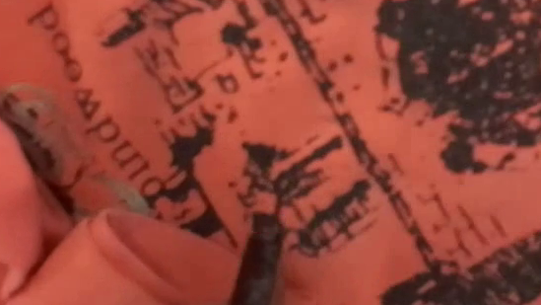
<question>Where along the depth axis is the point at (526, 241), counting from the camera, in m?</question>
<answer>Looks like 0.160m.</answer>
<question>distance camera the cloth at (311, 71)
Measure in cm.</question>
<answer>Looks like 15.8cm.</answer>
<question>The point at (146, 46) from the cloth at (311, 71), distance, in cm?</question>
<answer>approx 3.7cm</answer>
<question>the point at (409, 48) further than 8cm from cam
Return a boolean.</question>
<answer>true</answer>
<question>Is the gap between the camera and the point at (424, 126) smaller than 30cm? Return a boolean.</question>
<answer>true</answer>
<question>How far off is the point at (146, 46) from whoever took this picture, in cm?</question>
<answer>The camera is 16.3cm from the point at (146, 46).</answer>
